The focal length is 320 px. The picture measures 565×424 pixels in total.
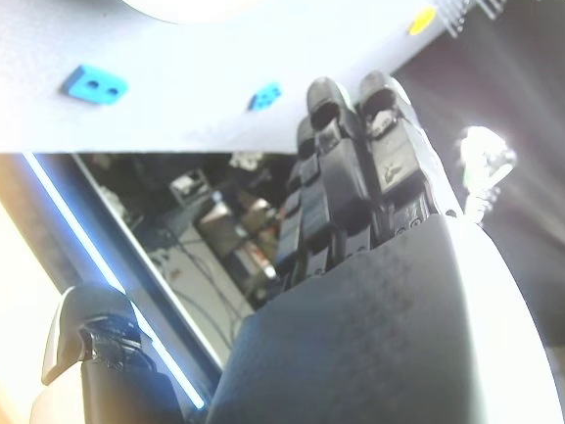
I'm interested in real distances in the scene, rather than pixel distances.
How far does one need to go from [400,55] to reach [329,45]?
0.357m

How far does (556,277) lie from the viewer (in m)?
0.822

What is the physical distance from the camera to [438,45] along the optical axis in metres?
0.826

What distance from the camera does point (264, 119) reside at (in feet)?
1.911

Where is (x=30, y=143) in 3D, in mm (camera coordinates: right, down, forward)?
(-216, -59, 296)

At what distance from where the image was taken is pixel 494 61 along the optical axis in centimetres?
75.6

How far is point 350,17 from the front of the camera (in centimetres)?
44.1

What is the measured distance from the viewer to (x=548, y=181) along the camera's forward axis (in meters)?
0.759

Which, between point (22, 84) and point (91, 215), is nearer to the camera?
point (22, 84)

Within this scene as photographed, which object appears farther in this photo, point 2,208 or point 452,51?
point 452,51

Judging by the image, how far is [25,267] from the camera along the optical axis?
46.5 centimetres

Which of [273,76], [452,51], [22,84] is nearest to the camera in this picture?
[22,84]

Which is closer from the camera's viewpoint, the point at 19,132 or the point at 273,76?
the point at 19,132

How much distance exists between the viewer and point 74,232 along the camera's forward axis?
0.523m

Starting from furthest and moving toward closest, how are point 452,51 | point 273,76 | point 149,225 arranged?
point 149,225, point 452,51, point 273,76

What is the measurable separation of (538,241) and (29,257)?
1.106 meters

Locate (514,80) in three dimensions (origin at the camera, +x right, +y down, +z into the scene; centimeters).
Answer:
(55.9, -31.8, 74.1)

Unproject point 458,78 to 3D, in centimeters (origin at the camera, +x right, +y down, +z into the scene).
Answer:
(46.2, -35.0, 82.2)

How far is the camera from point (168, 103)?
0.368 meters

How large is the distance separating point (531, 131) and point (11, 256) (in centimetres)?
105.6

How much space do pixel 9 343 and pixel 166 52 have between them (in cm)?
40.7

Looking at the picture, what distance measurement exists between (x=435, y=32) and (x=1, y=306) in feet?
3.209

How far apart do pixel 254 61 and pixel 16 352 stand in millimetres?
466
